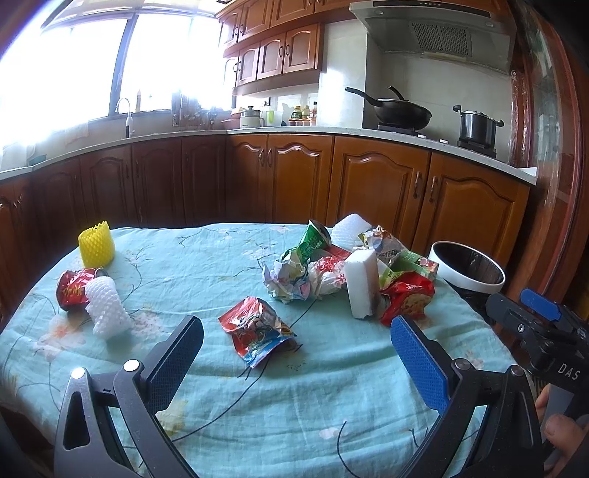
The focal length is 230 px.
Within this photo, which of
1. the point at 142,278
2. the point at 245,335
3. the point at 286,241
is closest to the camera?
the point at 245,335

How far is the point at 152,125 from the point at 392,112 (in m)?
1.747

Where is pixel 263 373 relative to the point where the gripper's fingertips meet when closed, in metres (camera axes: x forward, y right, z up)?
(0.112, -0.041, -0.109)

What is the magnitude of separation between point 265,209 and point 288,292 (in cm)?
119.3

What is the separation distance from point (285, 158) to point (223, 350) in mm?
1193

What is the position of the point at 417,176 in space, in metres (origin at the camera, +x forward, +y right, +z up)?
(0.832, 0.495, 0.307)

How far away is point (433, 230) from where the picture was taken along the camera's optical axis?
2.779ft

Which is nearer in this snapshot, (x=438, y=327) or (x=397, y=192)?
(x=438, y=327)

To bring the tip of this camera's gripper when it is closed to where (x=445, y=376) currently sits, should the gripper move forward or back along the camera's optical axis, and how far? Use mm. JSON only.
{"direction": "back", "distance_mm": 68}

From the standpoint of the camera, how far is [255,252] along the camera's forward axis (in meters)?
0.513

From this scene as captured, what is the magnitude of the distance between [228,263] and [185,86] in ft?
6.612

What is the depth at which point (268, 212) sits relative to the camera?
1.471m

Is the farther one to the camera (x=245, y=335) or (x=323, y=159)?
(x=323, y=159)

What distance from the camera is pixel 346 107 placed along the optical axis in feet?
4.145

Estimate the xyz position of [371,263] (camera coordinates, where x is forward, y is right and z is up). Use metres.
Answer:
(0.324, 0.107, -0.019)

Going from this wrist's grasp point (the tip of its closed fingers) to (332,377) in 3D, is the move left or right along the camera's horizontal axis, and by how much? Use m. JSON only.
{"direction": "right", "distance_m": 0.041}

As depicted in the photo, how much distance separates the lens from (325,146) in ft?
3.526

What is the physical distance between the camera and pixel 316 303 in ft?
1.226

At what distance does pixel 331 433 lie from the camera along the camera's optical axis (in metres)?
0.175

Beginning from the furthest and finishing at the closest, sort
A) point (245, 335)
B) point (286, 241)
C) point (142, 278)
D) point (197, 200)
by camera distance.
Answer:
point (197, 200) > point (286, 241) > point (142, 278) > point (245, 335)

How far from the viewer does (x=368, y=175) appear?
0.979 metres

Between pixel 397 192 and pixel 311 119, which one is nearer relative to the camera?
pixel 397 192

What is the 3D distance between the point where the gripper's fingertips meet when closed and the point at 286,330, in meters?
0.170

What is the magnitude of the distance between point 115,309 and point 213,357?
165 millimetres

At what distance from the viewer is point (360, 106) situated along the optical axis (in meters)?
1.192

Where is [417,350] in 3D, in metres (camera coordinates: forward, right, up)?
(0.085, 0.053, -0.044)

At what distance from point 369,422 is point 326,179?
3.581 feet
